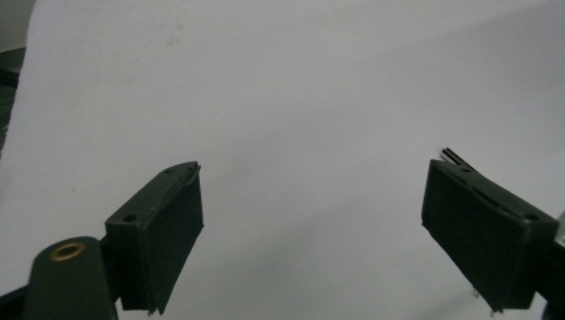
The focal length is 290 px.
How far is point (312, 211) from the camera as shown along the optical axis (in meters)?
0.153

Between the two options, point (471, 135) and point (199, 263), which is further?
point (471, 135)

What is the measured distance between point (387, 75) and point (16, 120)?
26.5cm

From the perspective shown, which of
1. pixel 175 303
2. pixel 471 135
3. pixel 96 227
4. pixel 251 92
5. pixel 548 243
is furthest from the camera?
pixel 251 92

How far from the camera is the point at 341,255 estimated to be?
0.139 meters

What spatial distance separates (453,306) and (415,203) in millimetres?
49

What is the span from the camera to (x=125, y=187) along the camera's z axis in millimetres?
166

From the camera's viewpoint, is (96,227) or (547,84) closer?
(96,227)

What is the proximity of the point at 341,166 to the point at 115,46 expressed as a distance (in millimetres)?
221

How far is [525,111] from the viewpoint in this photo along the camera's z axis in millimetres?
184

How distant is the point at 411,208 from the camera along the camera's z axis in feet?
0.496

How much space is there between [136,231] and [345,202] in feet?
0.373

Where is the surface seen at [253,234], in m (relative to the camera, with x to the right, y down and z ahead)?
(-0.015, 0.037, 0.147)

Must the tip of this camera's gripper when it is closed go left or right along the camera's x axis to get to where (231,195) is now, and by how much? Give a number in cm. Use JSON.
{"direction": "left", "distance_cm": 3.8}

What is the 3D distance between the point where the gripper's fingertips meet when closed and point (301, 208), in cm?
4.4

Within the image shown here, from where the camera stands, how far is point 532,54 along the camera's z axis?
215 millimetres

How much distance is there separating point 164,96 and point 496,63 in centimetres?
24.4

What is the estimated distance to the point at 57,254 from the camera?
0.062 metres

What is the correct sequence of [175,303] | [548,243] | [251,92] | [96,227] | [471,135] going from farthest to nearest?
[251,92], [471,135], [96,227], [175,303], [548,243]

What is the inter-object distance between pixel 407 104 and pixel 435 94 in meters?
0.023

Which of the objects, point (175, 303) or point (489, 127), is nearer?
point (175, 303)

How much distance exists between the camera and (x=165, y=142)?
0.184m

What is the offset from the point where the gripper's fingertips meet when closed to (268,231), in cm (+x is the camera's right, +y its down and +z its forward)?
(-1.7, 2.9, 3.4)

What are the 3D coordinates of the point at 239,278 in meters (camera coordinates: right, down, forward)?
(-0.020, 0.055, 0.136)

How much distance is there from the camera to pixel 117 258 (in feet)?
0.213

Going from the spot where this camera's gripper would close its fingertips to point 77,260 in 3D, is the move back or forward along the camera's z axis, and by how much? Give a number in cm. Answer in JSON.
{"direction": "back", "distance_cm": 5.5}

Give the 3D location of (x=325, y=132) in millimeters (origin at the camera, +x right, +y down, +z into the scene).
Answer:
(27, -17, 183)
